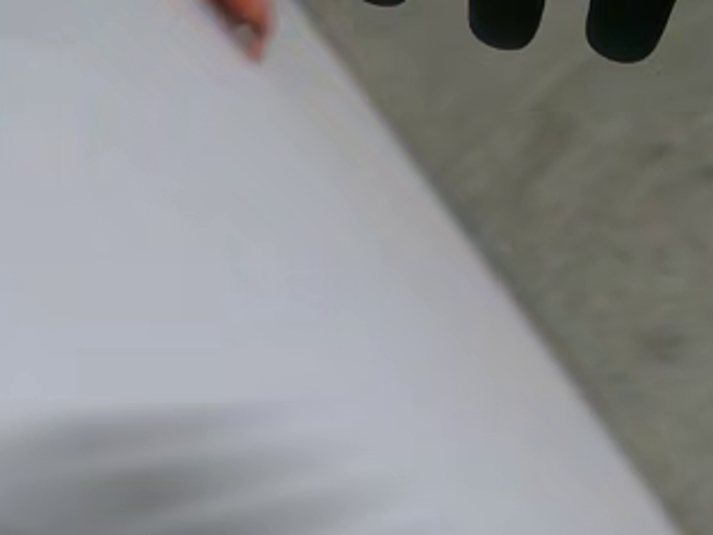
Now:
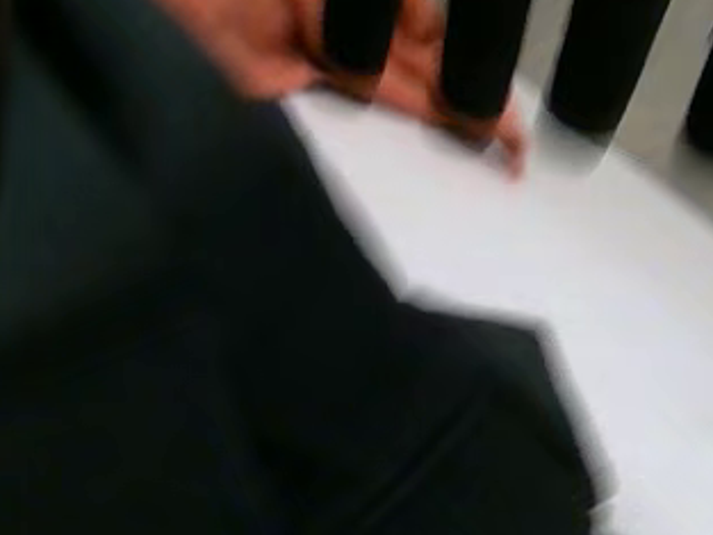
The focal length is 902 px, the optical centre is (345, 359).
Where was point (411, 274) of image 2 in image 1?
[124, 81]
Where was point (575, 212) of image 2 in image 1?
[298, 112]
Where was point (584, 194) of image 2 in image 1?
[313, 104]
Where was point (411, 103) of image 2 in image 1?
out of view
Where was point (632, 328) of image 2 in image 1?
[309, 201]
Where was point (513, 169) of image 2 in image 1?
[254, 51]
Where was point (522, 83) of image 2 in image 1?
[297, 12]
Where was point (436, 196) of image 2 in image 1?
[173, 43]
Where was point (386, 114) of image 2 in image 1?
out of view
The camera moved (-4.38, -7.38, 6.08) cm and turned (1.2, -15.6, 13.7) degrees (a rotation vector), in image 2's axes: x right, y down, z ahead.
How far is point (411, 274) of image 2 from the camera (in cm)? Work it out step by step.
In image 1: (124, 81)
Lens distortion: small
Corrected for the turn = (124, 81) rotated by (-1.2, 15.6, -13.7) degrees = (318, 140)
Shift in y = 140 − 274 = -134 px
Pixels from centre = 140 − 359 = -219 px
Depth = (focal length × move down − pixels from centre × move ahead) / shift = (902 × (-7.38) − (-219) × 6.08) / (-134) = (-6656.76 − (-1331.52)) / (-134) = -5325.24 / (-134) = 39.7 cm
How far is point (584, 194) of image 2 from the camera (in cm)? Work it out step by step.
In image 1: (313, 104)
Lens distortion: small
Corrected for the turn = (313, 104) rotated by (-1.2, 15.6, -13.7) degrees = (501, 105)
Shift in y = 105 − 194 = -89 px
Pixels from centre = 105 − 359 = -254 px
Depth = (focal length × move down − pixels from centre × move ahead) / shift = (902 × (-7.38) − (-254) × 6.08) / (-89) = (-6656.76 − (-1544.32)) / (-89) = -5112.44 / (-89) = 57.4 cm
